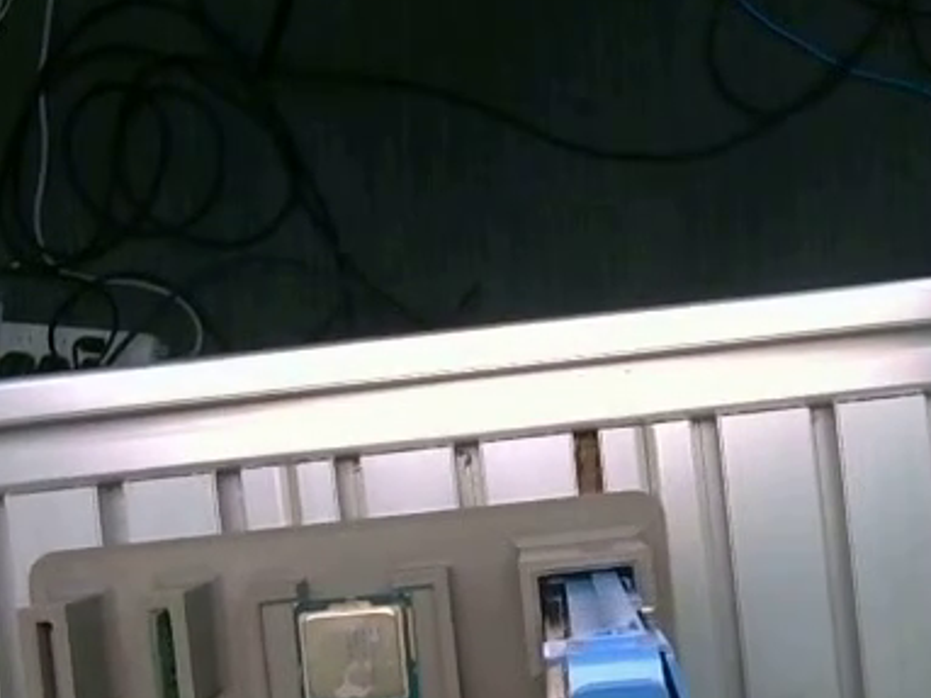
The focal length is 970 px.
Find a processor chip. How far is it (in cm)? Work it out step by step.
Position in the image: (356, 645)
Edge pixels: (302, 661), (411, 652)
Size in pixels = sqrt((411 - 302)^2 + (661 - 652)^2) = 109 px
Actual size ≈ 3.4 cm
Depth = focal length * actual size / size in pixels = 970 * 3.4 / 109 = 30.3 cm
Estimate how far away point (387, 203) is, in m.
1.125
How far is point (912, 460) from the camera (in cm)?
32.1
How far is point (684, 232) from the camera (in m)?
1.128
